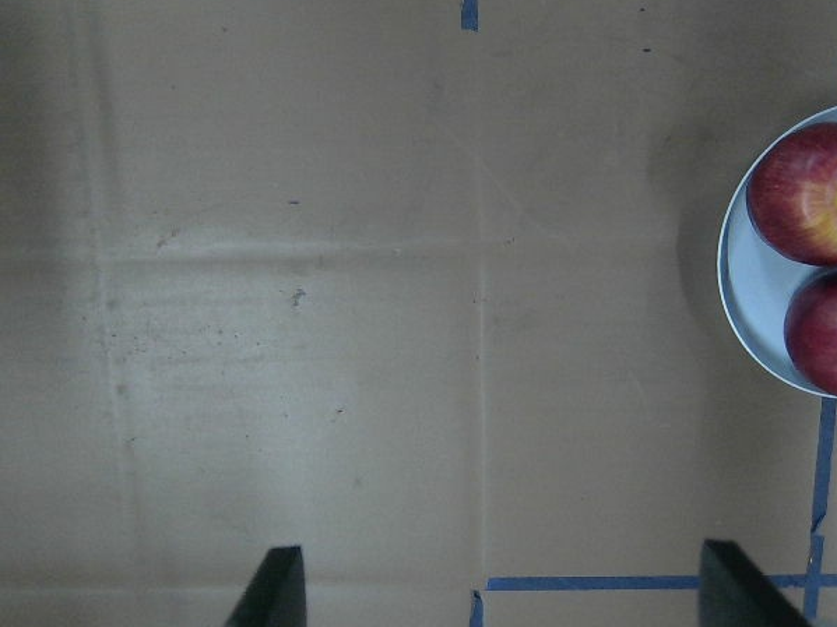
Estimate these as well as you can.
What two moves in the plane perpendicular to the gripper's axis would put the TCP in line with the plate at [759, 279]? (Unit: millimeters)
right 179 and up 62
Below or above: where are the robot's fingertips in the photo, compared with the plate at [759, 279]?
below
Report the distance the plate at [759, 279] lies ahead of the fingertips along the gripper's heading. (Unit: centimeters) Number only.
25
